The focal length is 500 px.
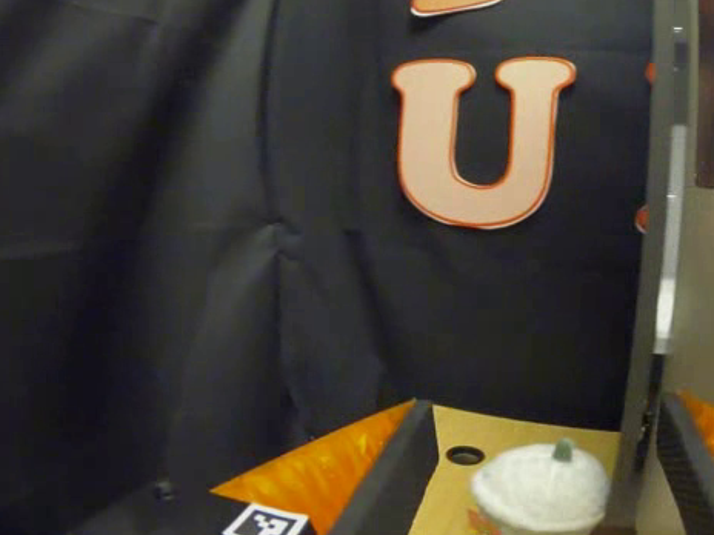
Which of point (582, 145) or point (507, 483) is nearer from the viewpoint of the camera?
point (507, 483)

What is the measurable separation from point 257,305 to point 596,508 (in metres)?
0.746

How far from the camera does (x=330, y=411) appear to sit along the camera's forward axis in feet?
3.762

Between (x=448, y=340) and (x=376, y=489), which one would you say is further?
(x=448, y=340)

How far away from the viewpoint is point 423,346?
1.086 meters

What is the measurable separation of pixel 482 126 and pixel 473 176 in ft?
0.359

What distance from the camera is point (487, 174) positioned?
0.892m

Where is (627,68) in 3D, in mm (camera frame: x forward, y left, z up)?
(722, -472, 410)

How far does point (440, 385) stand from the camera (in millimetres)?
1100

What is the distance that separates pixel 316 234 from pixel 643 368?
2.585ft

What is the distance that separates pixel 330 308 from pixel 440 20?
729mm

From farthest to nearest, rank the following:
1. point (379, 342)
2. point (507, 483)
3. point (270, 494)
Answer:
point (379, 342), point (507, 483), point (270, 494)

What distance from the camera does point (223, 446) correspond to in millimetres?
957

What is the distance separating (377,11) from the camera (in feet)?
3.080

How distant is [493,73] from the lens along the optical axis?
84.2 cm

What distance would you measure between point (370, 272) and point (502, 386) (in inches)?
15.78

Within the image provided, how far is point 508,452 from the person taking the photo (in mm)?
506

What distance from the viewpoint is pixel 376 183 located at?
102.3cm

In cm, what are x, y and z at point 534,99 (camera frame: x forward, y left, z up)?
(81.2, -31.6, 35.2)

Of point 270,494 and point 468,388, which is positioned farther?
point 468,388

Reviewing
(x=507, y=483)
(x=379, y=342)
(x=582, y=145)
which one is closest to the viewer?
(x=507, y=483)

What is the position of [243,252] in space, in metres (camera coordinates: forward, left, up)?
(0.996, 0.234, 0.025)

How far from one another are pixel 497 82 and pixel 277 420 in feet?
3.081
